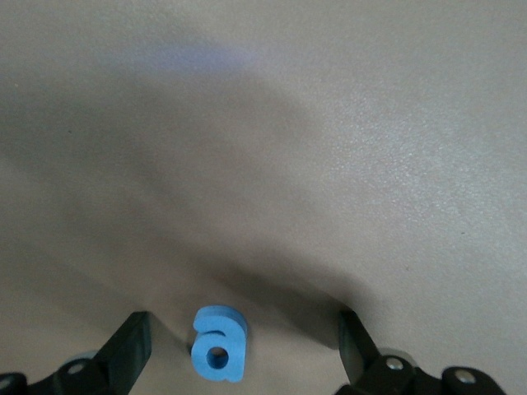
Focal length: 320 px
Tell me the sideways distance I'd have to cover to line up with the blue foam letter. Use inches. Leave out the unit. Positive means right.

-0.3

